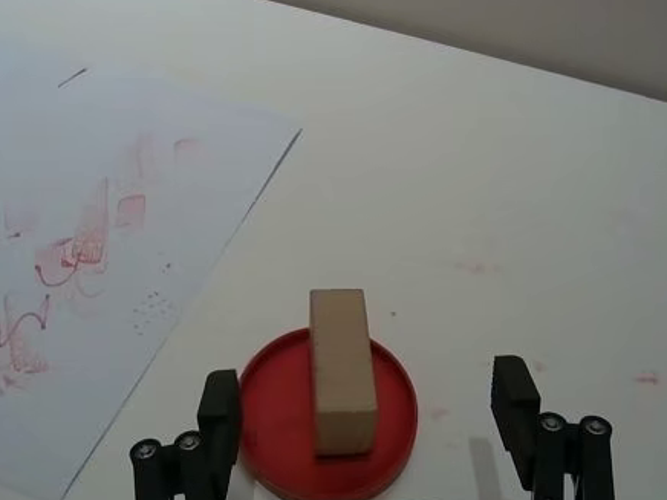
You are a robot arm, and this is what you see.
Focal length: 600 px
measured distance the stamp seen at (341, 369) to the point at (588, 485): 85 millimetres.
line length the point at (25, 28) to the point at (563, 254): 309 millimetres.
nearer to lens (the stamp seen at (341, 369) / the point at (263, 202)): The stamp seen at (341, 369).
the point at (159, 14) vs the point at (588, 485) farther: The point at (159, 14).
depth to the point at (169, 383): 235 millimetres.
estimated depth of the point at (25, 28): 330 millimetres.
